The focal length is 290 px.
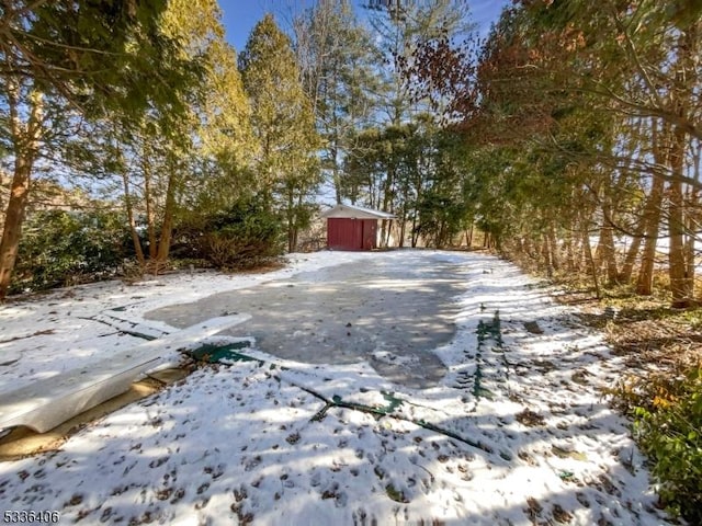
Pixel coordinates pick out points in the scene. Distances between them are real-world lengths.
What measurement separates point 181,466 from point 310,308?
3318 millimetres

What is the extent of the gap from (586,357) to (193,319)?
5004 mm

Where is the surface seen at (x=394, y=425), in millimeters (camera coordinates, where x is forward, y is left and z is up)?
(2135, -315, -1184)

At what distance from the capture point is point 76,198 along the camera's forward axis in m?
5.73

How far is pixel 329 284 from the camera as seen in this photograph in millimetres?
7090

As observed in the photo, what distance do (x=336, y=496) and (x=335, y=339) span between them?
2133 mm

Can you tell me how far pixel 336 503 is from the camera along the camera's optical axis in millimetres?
1555

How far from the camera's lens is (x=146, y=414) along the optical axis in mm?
2176

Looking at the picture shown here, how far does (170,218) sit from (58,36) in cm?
503

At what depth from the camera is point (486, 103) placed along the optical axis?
3.87m

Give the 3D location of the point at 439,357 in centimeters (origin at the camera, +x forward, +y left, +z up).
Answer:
(327, -98, -106)

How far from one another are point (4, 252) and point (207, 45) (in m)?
6.33

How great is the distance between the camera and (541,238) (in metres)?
8.59

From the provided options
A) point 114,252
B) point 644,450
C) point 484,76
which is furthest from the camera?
point 114,252

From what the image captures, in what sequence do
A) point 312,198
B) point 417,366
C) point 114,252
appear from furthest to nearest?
point 312,198, point 114,252, point 417,366

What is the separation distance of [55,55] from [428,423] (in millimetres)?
4731

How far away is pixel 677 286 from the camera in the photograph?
423 centimetres

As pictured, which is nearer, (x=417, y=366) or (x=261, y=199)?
(x=417, y=366)

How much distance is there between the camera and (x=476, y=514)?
1.51 metres

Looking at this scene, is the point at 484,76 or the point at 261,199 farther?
the point at 261,199

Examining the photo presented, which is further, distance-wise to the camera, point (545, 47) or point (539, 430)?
point (545, 47)

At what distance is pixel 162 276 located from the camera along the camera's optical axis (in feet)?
23.8

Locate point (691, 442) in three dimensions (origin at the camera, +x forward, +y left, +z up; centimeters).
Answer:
(178, -206, -108)
